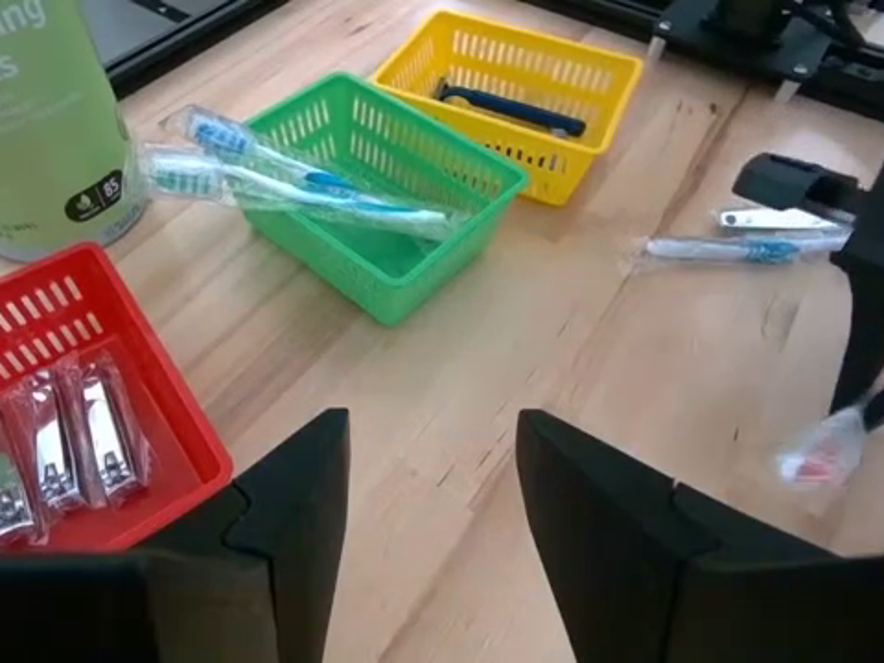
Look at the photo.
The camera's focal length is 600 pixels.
distance, fingertips to the green tray at <343, 122> (cm):
33.4
